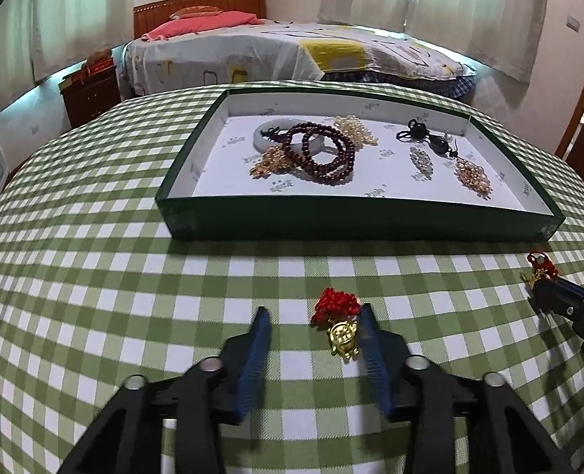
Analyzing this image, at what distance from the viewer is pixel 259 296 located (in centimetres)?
13.7

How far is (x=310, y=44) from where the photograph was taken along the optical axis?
475 millimetres

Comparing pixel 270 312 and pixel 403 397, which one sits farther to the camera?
pixel 270 312

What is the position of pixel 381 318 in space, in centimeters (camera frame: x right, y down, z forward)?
(4.6, 4.2, 12.8)

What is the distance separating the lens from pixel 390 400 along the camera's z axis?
0.06 metres

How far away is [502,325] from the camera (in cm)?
11.9

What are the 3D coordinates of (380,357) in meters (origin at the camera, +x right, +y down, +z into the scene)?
(0.029, 0.040, 0.079)

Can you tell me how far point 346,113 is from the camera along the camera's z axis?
294 mm

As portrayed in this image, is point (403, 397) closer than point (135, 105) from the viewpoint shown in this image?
Yes

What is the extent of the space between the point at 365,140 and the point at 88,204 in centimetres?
27.7

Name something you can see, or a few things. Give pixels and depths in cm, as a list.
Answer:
- green-checked tablecloth [95, 261]: 14.9 cm
- gold ornament [338, 321]: 12.3 cm

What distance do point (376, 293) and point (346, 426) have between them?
0.241 ft

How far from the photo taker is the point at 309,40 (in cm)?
48.8

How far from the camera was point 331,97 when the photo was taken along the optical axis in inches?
11.09

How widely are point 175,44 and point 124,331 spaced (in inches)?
48.14

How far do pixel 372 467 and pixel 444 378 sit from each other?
0.195 ft

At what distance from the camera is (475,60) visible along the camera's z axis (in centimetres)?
108.5

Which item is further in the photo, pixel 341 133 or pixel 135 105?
pixel 135 105
